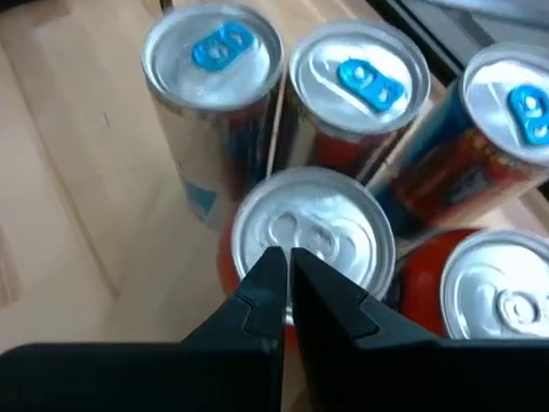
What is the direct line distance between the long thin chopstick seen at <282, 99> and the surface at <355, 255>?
I can't find the long thin chopstick in this picture.
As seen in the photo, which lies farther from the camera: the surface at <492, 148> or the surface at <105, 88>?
My answer is the surface at <105, 88>.
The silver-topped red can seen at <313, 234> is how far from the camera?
The camera is 12.2 centimetres from the silver-topped red can seen at <313, 234>.
